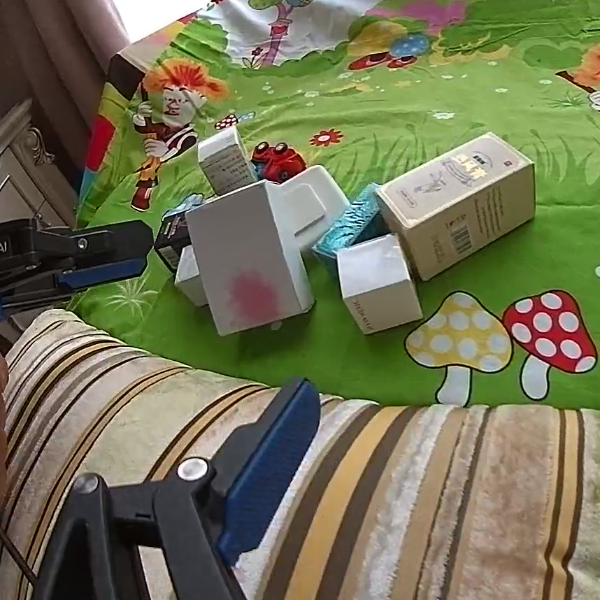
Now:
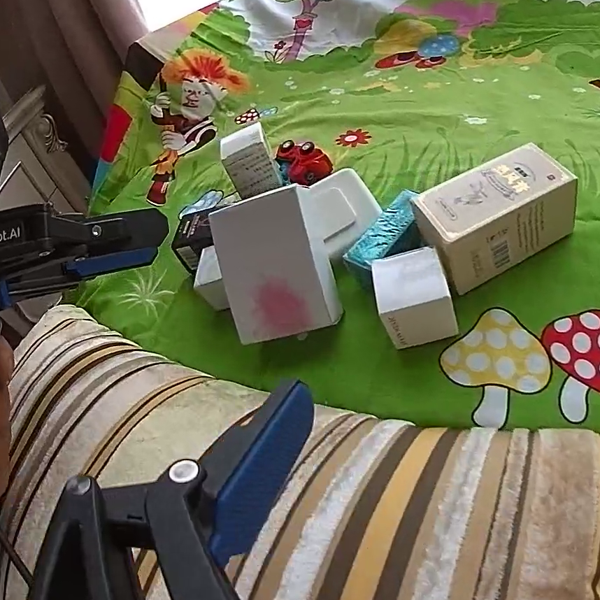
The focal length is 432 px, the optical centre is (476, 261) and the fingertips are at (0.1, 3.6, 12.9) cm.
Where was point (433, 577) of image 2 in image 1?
[383, 541]
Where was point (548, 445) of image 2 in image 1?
[503, 417]
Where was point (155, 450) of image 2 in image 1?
[136, 432]
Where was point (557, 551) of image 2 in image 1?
[507, 518]
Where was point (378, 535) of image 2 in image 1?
[332, 504]
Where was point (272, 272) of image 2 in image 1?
[246, 265]
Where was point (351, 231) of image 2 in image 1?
[320, 224]
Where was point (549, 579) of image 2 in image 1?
[498, 546]
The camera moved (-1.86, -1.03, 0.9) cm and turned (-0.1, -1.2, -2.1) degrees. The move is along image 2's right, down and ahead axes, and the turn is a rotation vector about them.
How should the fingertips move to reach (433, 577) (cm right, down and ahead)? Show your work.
Match in image 1: (383, 541)
Lens distortion: too large to triangulate
Depth ~ 11.6 cm
Right of the camera ~ -1.5 cm
Down from the camera ~ 10.7 cm
Offset = (right, down, depth) - fingertips = (-1.5, 10.7, 11.6) - (0.1, 3.6, 12.9) = (-1.6, 7.1, -1.3) cm
Would closing now pinch that exact spot? no
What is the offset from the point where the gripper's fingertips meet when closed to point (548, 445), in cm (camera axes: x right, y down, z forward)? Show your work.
Match in image 1: (503, 417)
Lens distortion: too large to triangulate
Depth ~ 17.8 cm
Right of the camera ~ 3.2 cm
Down from the camera ~ 8.2 cm
Offset = (right, down, depth) - fingertips = (3.2, 8.2, 17.8) - (0.1, 3.6, 12.9) = (3.1, 4.6, 4.9) cm
Would closing now pinch that exact spot? no
